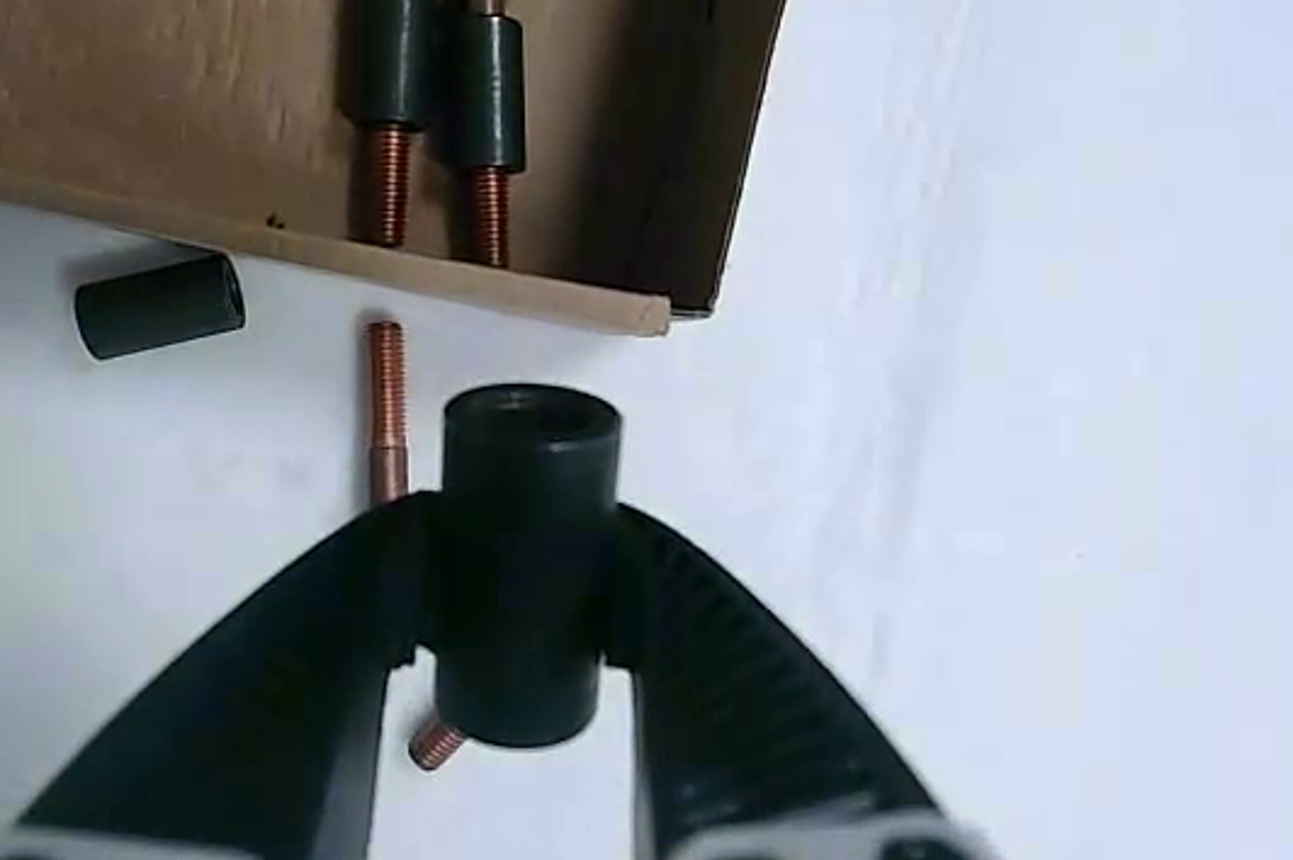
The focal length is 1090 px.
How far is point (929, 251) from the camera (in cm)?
26.7
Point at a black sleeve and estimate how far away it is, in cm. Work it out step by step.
Pixel: (526, 623)
Endpoints: (431, 560), (613, 573)
Span in pixels = √((613 - 431)² + (573 - 560)²) = 182 px
Physical span ≈ 2.2 cm
Distance = focal length × physical span / span in pixels = 1090 × 2.2 / 182 = 13.2 cm
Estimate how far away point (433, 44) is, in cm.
24.6
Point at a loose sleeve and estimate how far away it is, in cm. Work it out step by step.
Pixel: (161, 304)
Endpoints: (79, 326), (239, 286)
Span in pixels = √((239 - 79)² + (326 - 286)²) = 165 px
Physical span ≈ 3.6 cm
Distance = focal length × physical span / span in pixels = 1090 × 3.6 / 165 = 23.8 cm
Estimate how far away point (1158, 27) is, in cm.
27.0
